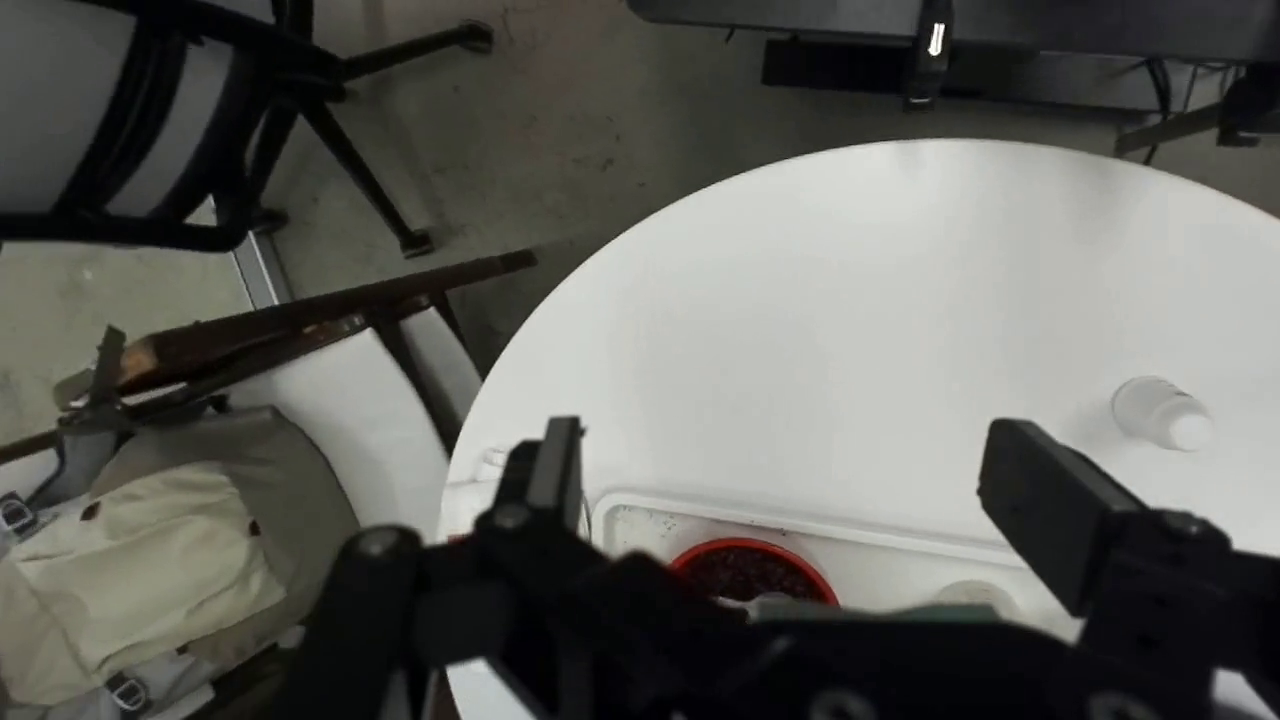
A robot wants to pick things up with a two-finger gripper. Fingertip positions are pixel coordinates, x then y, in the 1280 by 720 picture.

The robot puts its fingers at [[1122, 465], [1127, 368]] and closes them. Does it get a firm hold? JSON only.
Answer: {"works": false, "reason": "slips"}

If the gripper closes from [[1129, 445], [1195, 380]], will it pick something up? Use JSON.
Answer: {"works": true}

